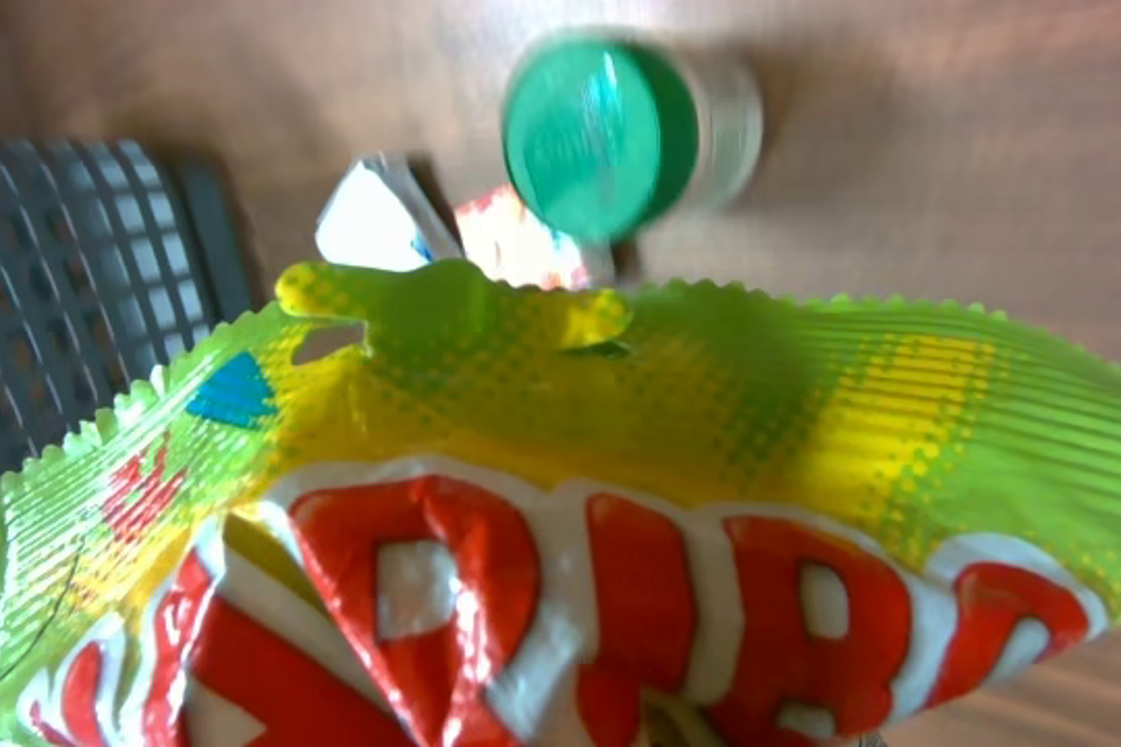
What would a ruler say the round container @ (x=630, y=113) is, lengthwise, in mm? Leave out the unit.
97
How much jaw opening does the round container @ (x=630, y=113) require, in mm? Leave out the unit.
58
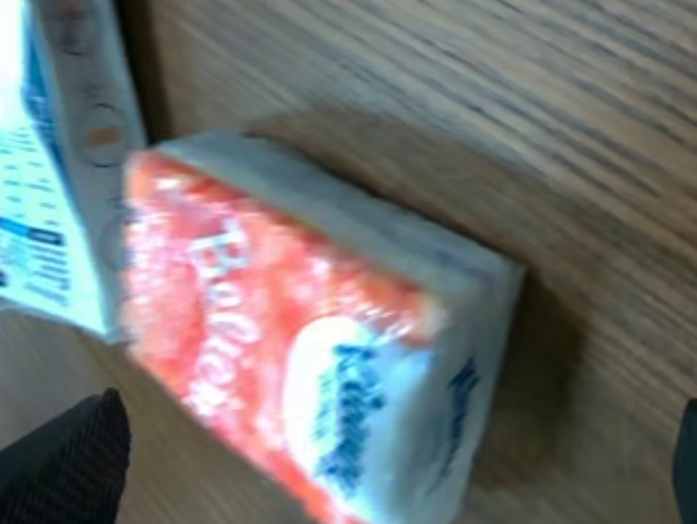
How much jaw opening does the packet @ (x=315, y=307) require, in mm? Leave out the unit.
71
